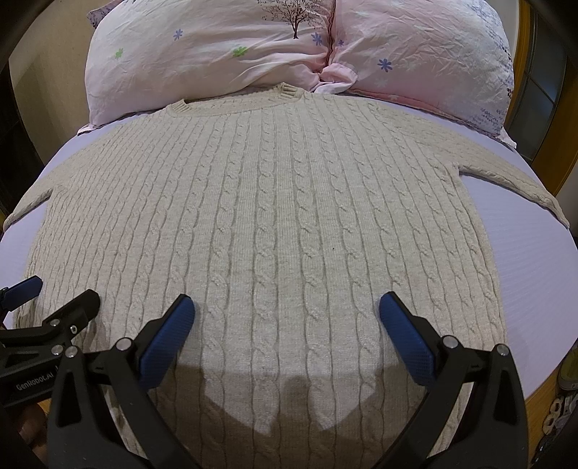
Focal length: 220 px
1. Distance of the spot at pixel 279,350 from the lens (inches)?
~4.0 in.
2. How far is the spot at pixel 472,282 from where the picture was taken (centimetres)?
~12.0 cm.
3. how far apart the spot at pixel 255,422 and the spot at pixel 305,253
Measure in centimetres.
~10.2 cm.
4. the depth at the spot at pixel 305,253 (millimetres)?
~136 mm.
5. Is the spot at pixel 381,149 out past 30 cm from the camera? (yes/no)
No.
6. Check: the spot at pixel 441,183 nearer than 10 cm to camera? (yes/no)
No.
